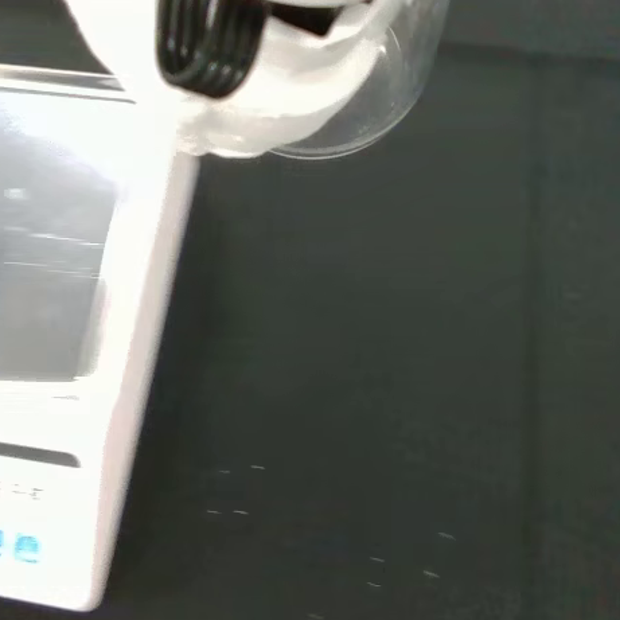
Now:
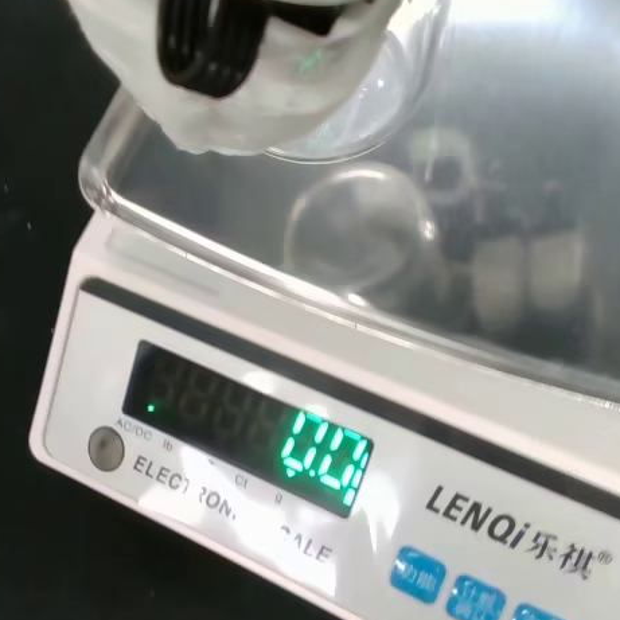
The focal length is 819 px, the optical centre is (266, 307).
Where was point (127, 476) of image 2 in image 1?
out of view
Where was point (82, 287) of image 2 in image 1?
out of view
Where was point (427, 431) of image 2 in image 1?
out of view
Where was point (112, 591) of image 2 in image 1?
out of view
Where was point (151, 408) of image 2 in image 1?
out of view
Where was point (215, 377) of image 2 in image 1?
out of view
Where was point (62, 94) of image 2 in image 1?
out of view
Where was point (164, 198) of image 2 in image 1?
out of view
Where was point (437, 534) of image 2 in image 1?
out of view
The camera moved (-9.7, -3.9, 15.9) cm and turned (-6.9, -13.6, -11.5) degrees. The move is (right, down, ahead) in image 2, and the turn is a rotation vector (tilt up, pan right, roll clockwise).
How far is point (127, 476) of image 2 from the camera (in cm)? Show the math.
Same point in image 1: out of view, so can't triangulate
Depth by eye ≈ 25.7 cm
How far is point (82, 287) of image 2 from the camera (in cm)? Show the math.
Same point in image 1: out of view, so can't triangulate
Depth by eye ≈ 25.1 cm
